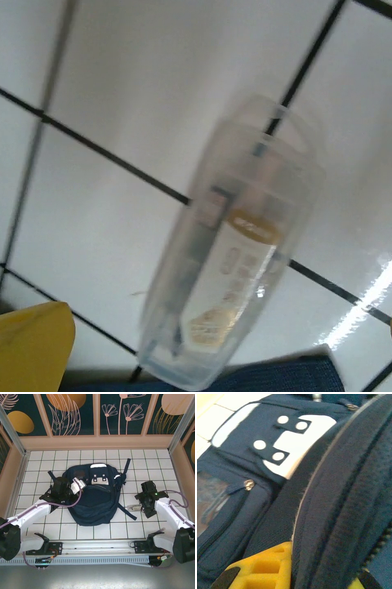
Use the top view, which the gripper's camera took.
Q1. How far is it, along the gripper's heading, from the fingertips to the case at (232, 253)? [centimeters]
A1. 3.8

